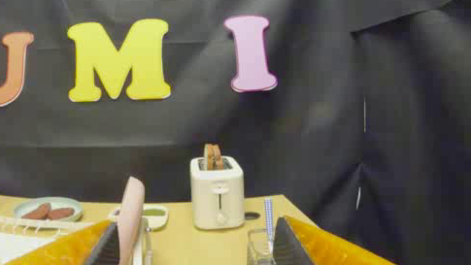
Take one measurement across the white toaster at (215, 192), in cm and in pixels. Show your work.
True span ≈ 11.9 cm
Edge pixels: (192, 194), (243, 190)
Apparent span = √((243 - 192)² + (194 - 190)²) = 51 px
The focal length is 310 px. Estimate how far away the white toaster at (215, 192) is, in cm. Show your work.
Depth = focal length · true span / apparent span = 310 · 11.9 / 51 = 72.3 cm
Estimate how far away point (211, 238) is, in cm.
64.3
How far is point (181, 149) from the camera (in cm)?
103.8
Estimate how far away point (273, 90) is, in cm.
109.2
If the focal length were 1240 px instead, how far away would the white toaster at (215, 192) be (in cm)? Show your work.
Depth = focal length · true span / apparent span = 1240 · 11.9 / 51 = 289.3 cm
